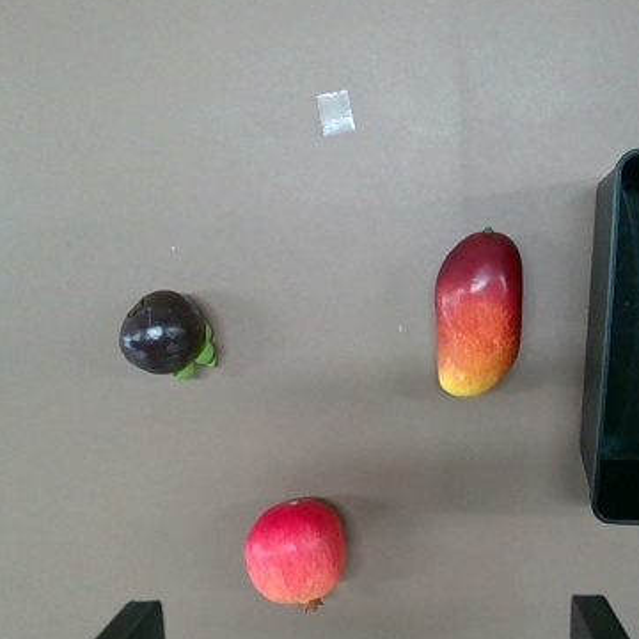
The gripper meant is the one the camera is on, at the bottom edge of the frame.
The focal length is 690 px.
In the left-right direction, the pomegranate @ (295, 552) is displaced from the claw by three inches to the left.
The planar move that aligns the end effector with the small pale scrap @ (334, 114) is two inches to the left and eight inches up.
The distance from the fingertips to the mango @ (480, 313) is thirteen inches.
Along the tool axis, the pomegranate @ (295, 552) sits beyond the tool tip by thirteen inches.
